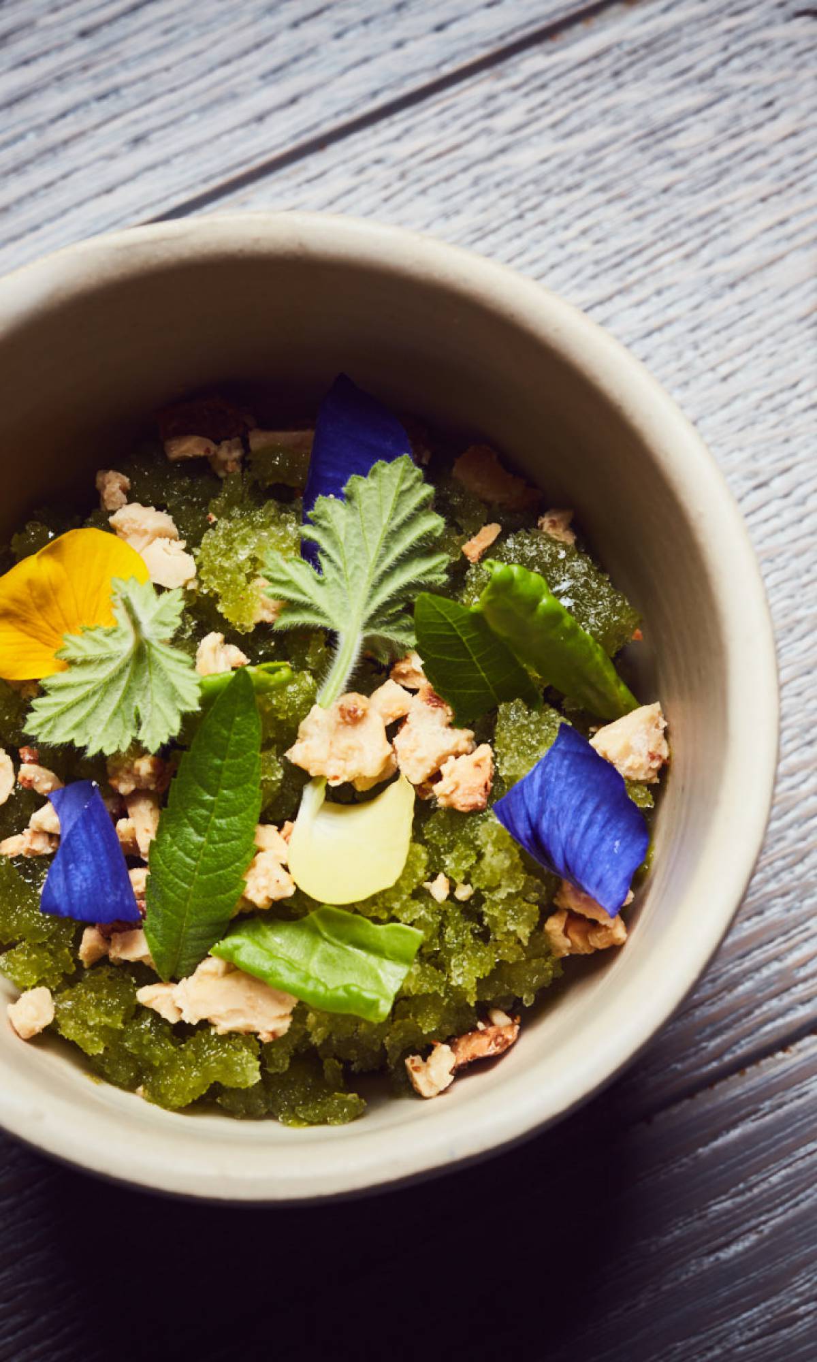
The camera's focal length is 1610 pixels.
**Question:** camera to the herb sprig at <362, 566> distance pls
I need it in inches. Number only.
**Answer:** 7.6

**Question:** Which is farther out, the yellow edible flower at <350, 843> or the spot at pixel <698, 368>?
**Answer:** spot at pixel <698, 368>

**Question:** In the actual world, the yellow edible flower at <350, 843> is how far from the blue flower petal at <577, 820> (inches)? Number only.
**Answer:** 1.0

